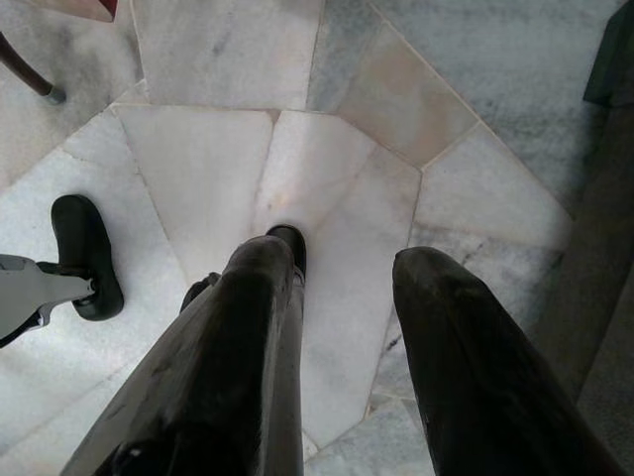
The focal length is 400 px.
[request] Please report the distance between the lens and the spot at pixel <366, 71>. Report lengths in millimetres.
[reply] 602
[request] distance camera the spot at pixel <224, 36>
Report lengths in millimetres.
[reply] 586
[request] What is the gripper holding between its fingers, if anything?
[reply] Nothing; it is empty
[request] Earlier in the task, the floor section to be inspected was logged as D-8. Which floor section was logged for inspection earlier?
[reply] D-8
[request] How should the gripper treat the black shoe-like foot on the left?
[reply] Keep clear of it and do not grab or push it, since it appears to be supporting something.
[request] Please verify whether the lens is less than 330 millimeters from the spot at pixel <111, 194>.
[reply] no
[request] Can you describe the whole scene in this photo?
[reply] The camera looks down past two dark gripper fingers at a floor of irregular pale and grey stone slabs. A black shoe-like foot attached to a light grey, mechanical-looking part is at the left, and another dark rounded tip shows beside the left finger. Parts of other objects, including a brown curved leg and something reddish, are cut off at the top left.
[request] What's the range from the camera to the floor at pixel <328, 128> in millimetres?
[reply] 614
